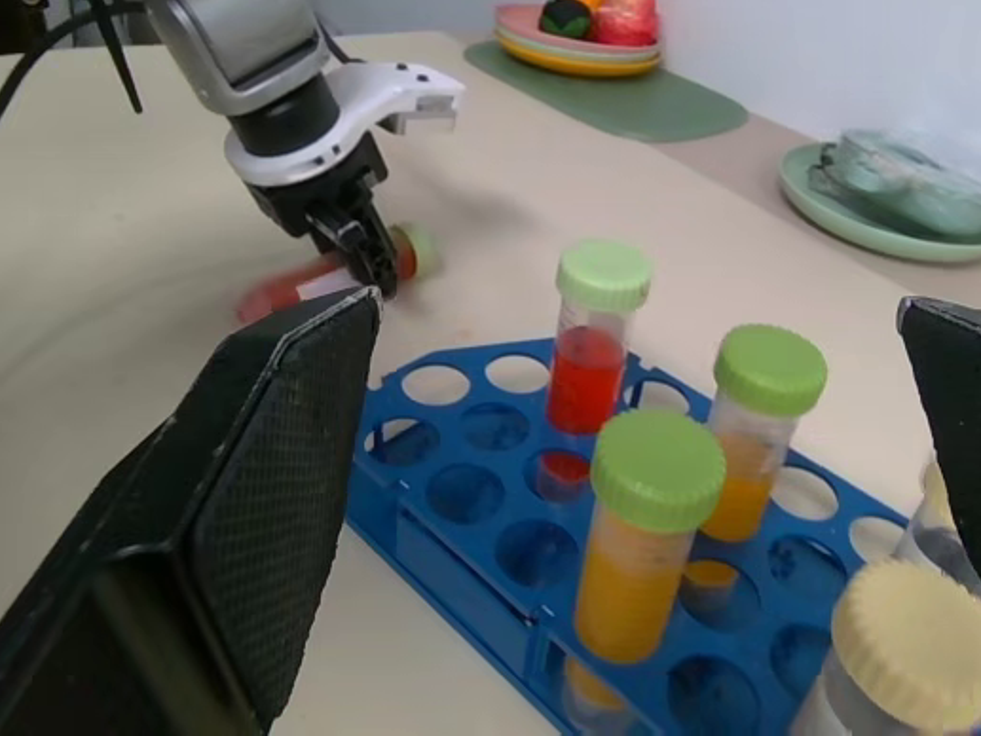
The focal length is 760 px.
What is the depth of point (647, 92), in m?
0.818
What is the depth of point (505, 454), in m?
0.288
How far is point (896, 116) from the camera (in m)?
0.697
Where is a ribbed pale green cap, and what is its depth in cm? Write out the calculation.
Pixel: (657, 465)
Endpoints: (594, 454), (721, 486)
Apparent span = sqrt((721 - 594)**2 + (486 - 454)**2) = 131 px
Actual span ~ 3.3 cm
Depth = focal length * actual span / apparent span = 760 * 3.3 / 131 = 19.1 cm
